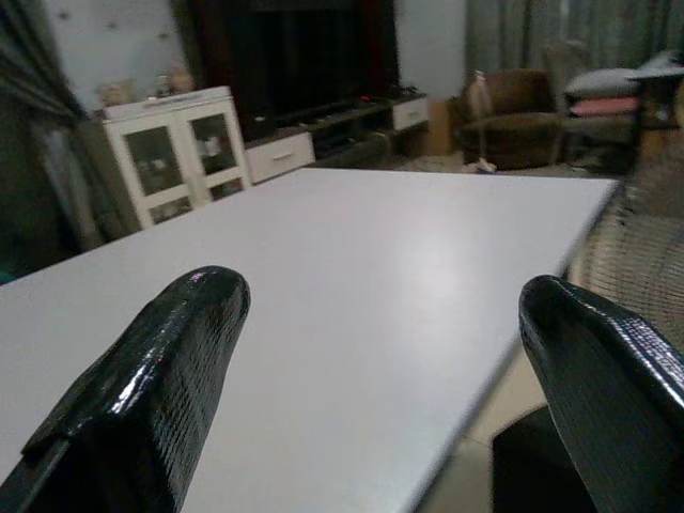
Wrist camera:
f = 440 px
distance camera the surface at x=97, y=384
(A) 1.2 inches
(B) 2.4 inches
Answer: B
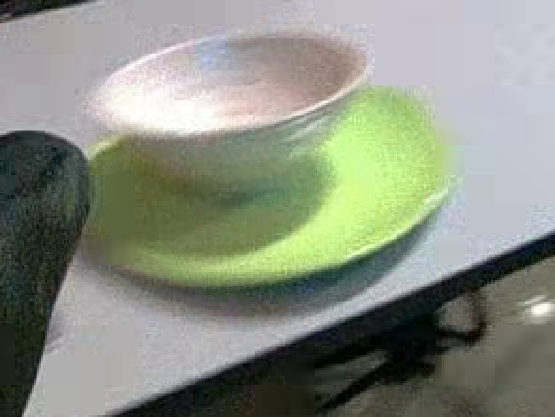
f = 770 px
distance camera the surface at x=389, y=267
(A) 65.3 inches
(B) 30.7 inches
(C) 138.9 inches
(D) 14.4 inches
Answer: D
